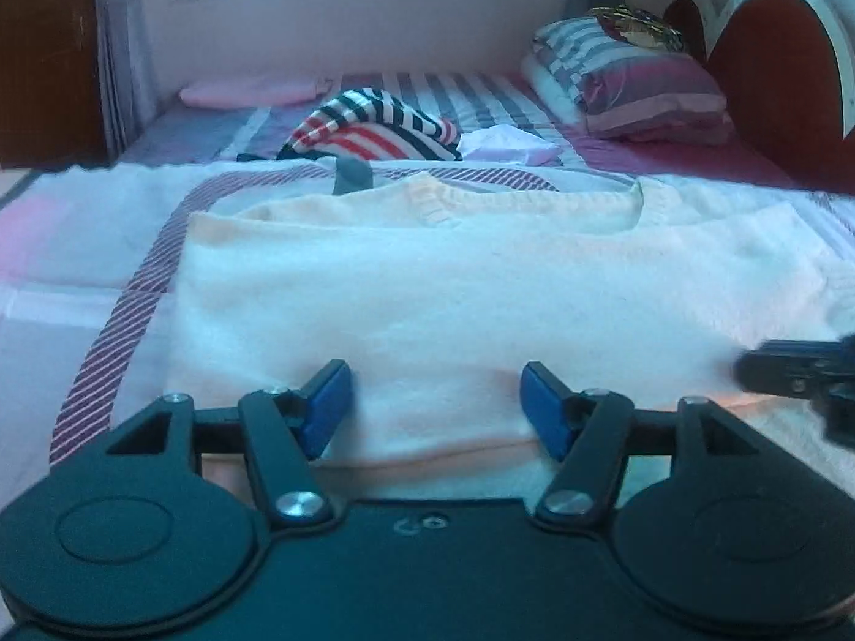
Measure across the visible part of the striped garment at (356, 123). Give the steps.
Actual size ≈ 28.7 cm
Edges: (301, 123), (454, 125)
Size in the image = √((454 − 301)² + (125 − 123)²) = 153 px
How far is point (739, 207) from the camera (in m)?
0.291
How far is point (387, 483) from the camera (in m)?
0.130
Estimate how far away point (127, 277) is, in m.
0.206
